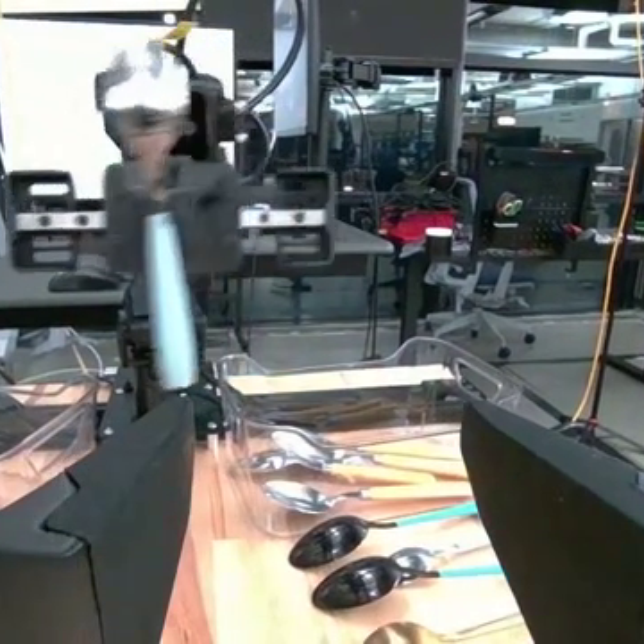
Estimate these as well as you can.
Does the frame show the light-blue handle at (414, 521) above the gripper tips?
no
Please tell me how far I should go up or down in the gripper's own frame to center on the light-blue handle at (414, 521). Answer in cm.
27.8 cm down
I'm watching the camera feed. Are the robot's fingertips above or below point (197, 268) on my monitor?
below
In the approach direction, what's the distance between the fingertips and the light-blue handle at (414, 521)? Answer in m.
0.305 m
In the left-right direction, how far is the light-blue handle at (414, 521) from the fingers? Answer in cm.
9.5 cm right
